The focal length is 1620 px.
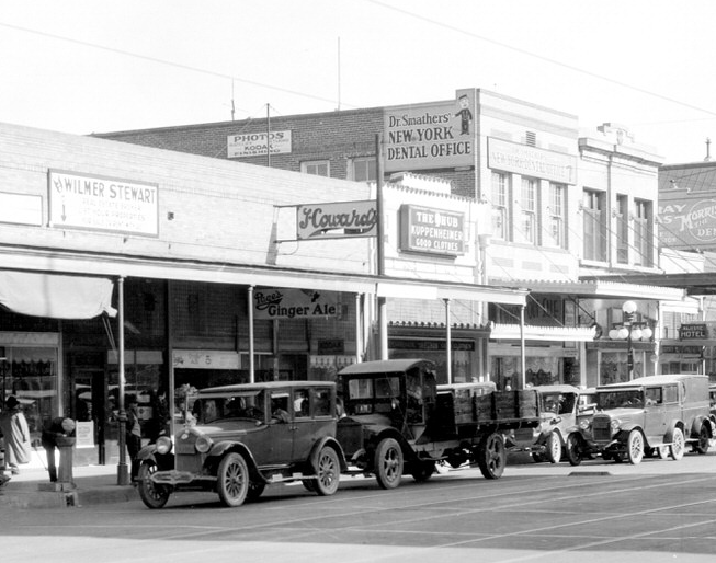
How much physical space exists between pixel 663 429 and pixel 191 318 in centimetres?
1071

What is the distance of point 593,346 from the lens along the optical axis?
169 feet

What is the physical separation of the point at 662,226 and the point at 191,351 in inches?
1893

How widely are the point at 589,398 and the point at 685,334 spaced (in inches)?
974

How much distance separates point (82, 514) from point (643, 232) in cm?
3687

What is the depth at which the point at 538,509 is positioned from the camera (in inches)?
836

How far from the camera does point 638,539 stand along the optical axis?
55.9 feet

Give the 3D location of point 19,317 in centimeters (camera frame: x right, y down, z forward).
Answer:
(-639, 67, 3038)

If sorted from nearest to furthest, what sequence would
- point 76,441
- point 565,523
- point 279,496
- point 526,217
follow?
point 565,523
point 279,496
point 76,441
point 526,217

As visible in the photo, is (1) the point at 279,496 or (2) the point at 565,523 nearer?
(2) the point at 565,523

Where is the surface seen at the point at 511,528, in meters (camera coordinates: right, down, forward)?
(1.76, 2.83, 18.45)

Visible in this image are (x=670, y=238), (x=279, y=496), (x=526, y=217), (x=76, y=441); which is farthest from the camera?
(x=670, y=238)

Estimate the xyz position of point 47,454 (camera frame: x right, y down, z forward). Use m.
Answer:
(-5.05, 2.81, 26.10)

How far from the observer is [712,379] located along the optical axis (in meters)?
63.2

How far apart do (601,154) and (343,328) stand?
16.9 metres

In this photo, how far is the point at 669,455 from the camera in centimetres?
3657

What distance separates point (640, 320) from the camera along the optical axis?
5136cm

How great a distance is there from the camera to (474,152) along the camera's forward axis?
152 ft

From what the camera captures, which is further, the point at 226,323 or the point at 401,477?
the point at 226,323

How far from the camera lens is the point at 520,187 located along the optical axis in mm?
48640

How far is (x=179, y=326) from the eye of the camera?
3412 centimetres

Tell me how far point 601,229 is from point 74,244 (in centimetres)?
2663

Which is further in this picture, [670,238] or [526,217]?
[670,238]
